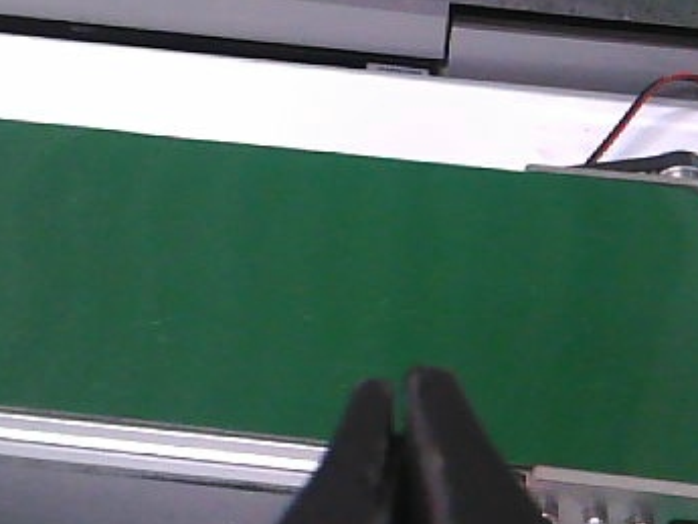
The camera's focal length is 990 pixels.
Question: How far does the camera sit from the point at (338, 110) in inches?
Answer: Approximately 21.9in.

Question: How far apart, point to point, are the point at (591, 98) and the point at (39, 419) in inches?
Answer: Approximately 15.0in.

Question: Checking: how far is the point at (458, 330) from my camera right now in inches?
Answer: Approximately 13.6in.

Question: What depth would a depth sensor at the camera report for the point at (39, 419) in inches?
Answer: Approximately 12.3in.

